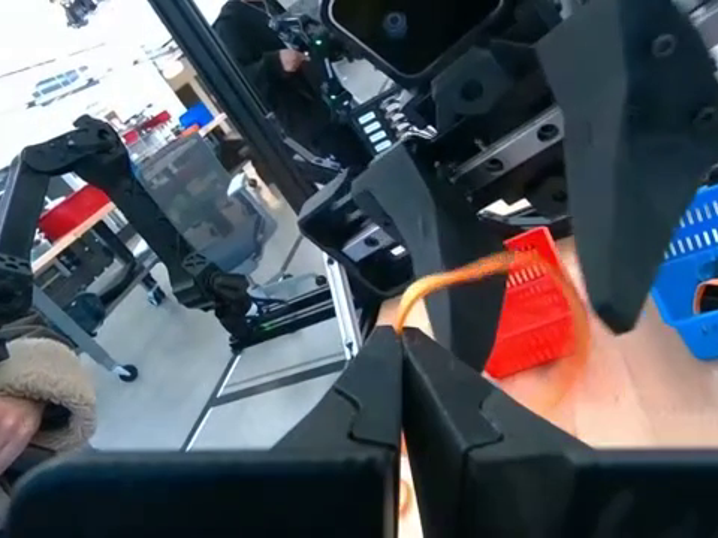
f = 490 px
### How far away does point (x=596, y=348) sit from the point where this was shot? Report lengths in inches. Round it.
17in.

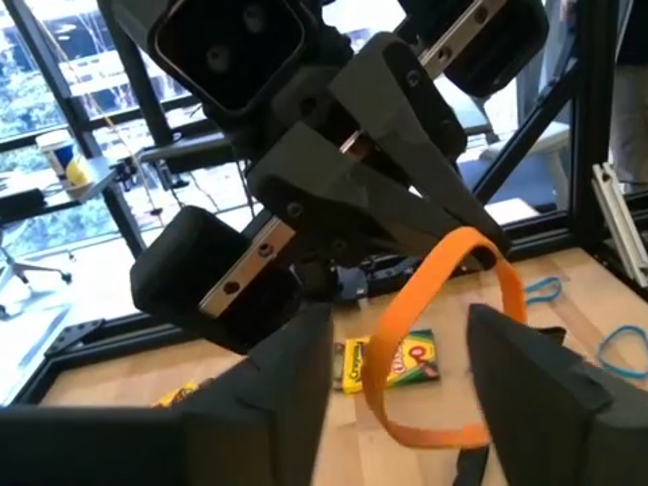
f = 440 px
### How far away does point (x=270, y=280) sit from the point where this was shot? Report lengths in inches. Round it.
7in.

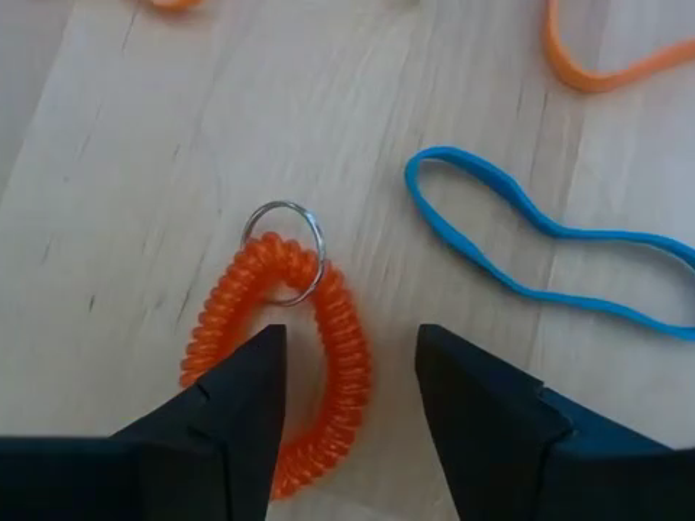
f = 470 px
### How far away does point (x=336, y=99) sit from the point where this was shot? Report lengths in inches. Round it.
5in.

